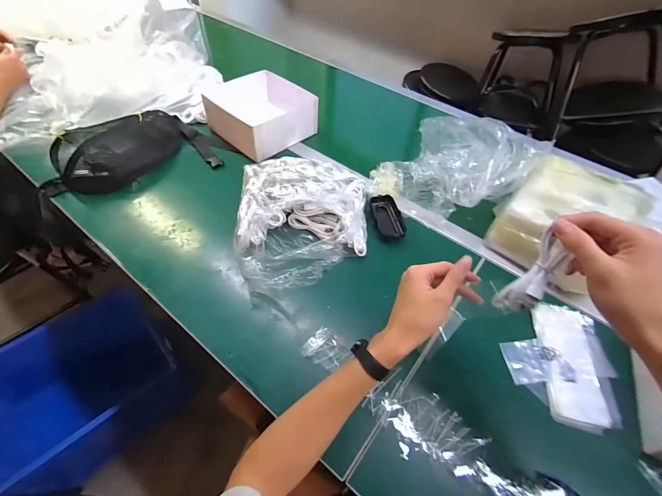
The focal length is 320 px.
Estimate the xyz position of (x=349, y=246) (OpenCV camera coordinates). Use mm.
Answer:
(33, -3, 596)

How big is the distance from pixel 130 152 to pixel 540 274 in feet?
2.624

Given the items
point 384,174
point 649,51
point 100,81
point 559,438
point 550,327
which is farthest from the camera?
point 649,51

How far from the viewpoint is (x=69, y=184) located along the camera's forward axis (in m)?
0.669

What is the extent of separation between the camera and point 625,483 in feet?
1.306

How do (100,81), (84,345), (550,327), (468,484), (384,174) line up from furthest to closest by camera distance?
(84,345), (100,81), (384,174), (550,327), (468,484)

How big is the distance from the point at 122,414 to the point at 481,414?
39.63 inches

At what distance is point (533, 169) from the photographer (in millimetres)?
642

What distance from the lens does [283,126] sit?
74.7 cm

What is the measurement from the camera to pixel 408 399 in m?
0.452

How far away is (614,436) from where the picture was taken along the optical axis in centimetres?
42.7

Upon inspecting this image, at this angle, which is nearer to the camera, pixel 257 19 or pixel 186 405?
pixel 186 405

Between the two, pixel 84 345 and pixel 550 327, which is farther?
pixel 84 345

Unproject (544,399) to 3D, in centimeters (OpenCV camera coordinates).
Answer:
(30.3, 21.5, 46.1)

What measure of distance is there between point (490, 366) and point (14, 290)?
2.257 metres

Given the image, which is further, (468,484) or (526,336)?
(526,336)

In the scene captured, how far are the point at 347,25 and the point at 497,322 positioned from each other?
202.7 centimetres

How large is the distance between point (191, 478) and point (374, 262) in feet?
3.075

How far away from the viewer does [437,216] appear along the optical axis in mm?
656

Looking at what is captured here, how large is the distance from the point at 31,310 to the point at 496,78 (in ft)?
8.715

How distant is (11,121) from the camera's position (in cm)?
78.5

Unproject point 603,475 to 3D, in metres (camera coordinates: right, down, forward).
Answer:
(0.338, 0.283, 0.403)

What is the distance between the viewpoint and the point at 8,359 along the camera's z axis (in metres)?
1.012
